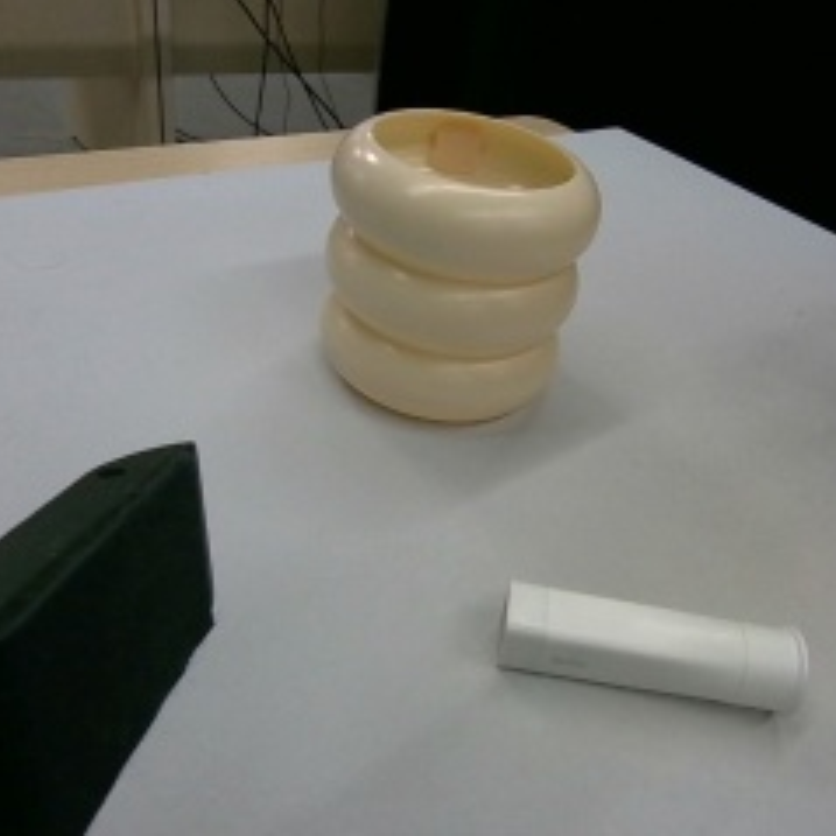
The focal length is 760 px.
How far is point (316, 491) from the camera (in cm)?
27.3
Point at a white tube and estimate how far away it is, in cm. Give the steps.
Location: (596, 638)
Edge pixels: (506, 623), (806, 674)
Apparent size = √((806 − 506)² + (674 − 623)²) = 304 px
Actual size ≈ 8.9 cm
Depth = focal length × actual size / apparent size = 760 × 8.9 / 304 = 22.2 cm
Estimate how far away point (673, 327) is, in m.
0.423
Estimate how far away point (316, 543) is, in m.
0.254
